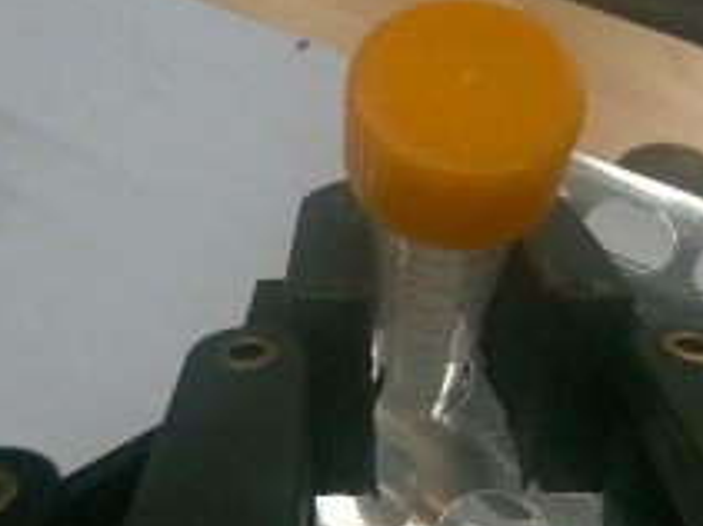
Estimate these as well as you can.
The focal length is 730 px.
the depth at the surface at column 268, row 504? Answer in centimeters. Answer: Roughly 5.3 cm.
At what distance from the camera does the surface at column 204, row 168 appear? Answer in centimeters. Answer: Roughly 25.4 cm.
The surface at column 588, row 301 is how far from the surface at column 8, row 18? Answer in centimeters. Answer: Roughly 29.5 cm.
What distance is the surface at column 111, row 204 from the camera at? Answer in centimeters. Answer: Roughly 24.6 cm.
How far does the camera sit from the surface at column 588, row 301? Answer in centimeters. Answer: Roughly 7.1 cm.
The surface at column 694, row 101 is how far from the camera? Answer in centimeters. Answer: Roughly 29.4 cm.
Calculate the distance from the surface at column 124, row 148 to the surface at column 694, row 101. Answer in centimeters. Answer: Roughly 22.7 cm.
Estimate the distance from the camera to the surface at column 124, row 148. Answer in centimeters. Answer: Roughly 25.9 cm.
